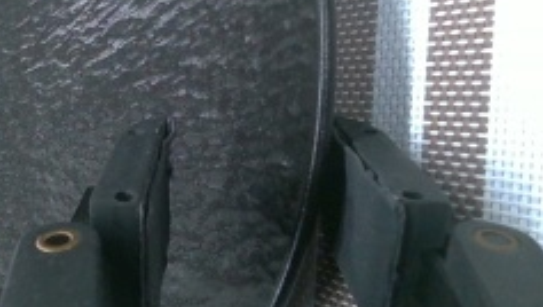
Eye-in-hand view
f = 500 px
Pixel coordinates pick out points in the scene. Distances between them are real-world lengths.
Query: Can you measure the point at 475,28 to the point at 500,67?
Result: 0.8cm
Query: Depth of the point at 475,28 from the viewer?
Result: 9.3cm
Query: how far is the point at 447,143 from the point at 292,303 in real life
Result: 5.2cm
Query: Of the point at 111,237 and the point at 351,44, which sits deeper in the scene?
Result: the point at 351,44
